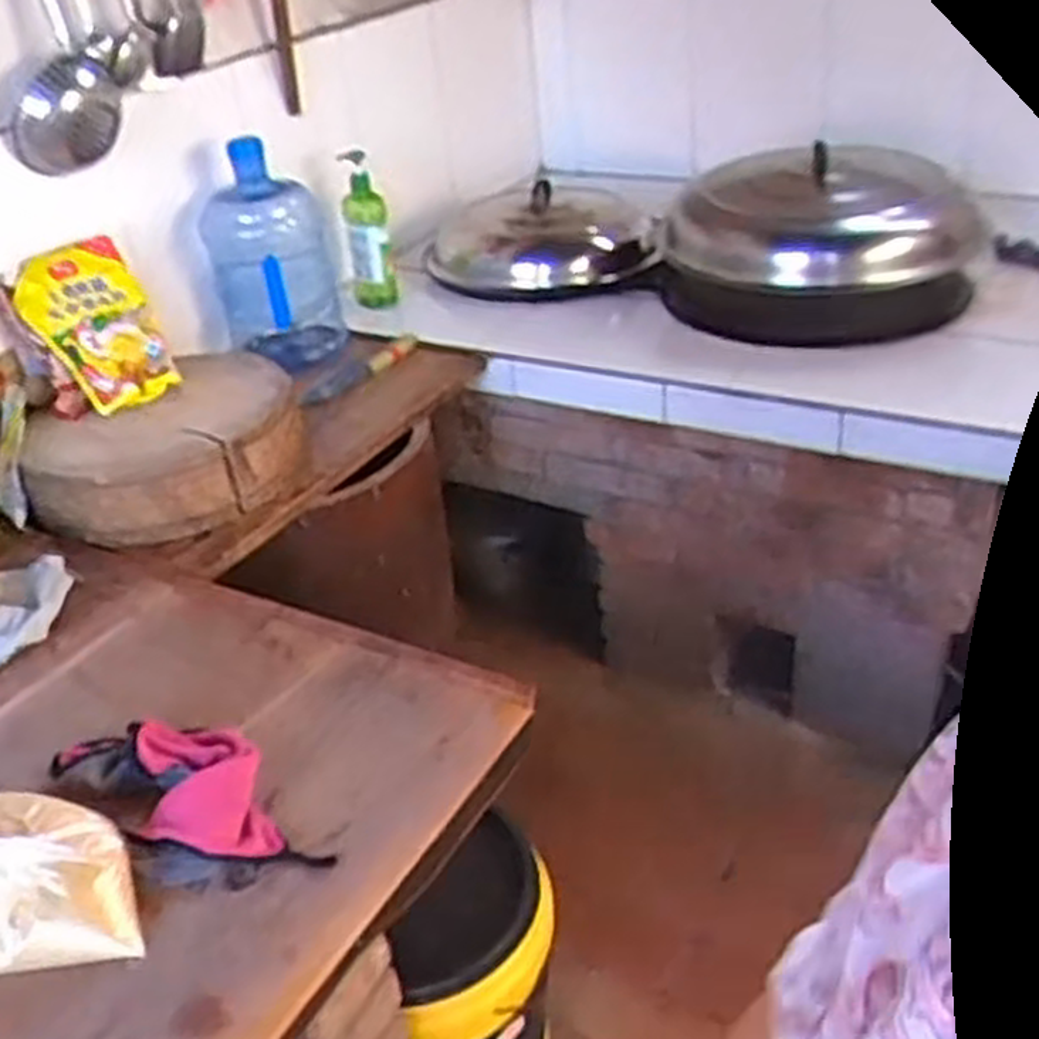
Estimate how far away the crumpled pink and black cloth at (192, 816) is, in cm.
102.5
